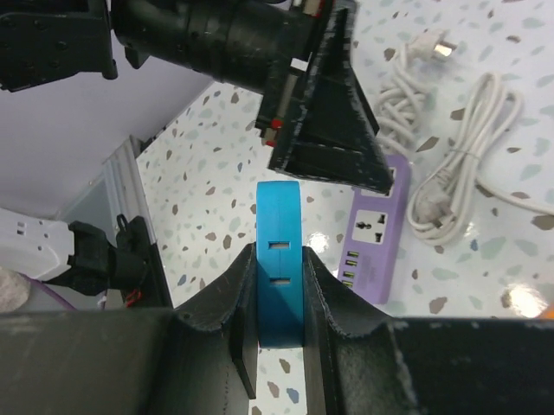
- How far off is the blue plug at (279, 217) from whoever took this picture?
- roughly 4.9 in
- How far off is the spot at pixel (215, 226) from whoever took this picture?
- roughly 20.2 in
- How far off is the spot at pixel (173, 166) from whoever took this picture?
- roughly 23.8 in
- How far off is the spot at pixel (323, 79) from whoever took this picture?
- roughly 7.2 in
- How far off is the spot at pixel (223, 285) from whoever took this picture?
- roughly 3.8 in
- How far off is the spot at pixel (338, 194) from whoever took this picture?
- roughly 16.5 in
